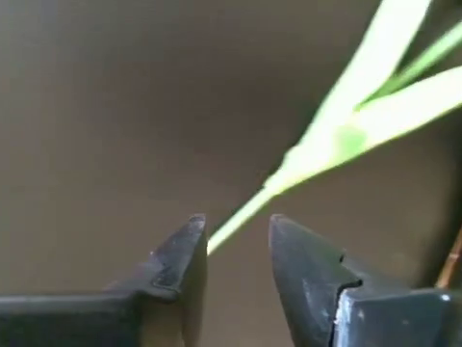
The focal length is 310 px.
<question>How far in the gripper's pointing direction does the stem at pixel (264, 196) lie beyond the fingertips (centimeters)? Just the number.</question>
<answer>4.5</answer>
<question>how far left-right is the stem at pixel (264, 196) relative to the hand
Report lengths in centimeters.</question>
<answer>1.3 to the right</answer>
